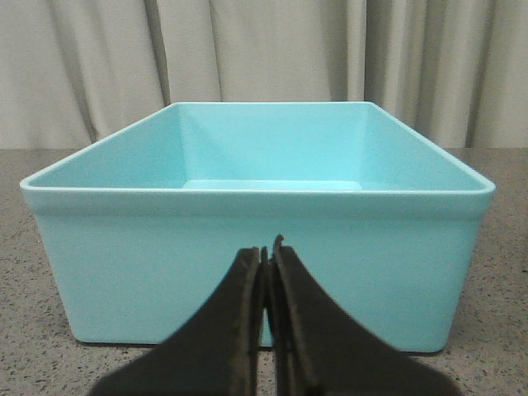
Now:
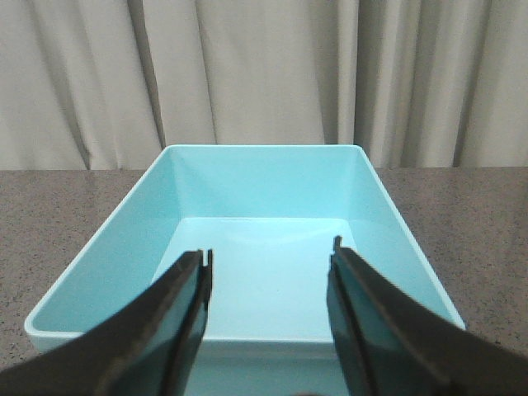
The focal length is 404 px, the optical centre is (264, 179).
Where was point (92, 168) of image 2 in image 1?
hidden
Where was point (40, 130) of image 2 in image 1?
[48, 108]
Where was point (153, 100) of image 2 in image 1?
[162, 77]
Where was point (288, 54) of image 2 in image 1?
[297, 30]
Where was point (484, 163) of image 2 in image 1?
[497, 145]
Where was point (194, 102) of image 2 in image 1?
[203, 78]
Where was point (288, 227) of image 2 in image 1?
[297, 188]
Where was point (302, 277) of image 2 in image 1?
hidden
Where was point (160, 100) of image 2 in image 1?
[169, 75]
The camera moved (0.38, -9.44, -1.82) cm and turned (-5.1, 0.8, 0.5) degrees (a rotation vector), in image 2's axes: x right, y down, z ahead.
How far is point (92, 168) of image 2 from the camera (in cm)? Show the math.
Same point in image 1: hidden, so can't triangulate
Depth ≈ 71.5 cm
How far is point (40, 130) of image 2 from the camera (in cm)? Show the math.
Same point in image 1: (48, 108)
Lens distortion: small
Corrected for the turn = (48, 108) rotated by (5.1, -0.8, -0.5) degrees = (36, 72)
Shift in y = 72 - 130 = -58 px
Pixels from centre = 72 - 179 = -107 px
Depth = (focal length · move down - pixels from centre · move ahead) / shift = (404 · (-9.44) - (-107) · (-1.82)) / (-58) = (-3813.76 - 194.74) / (-58) = -4008.5 / (-58) = 69.1 cm
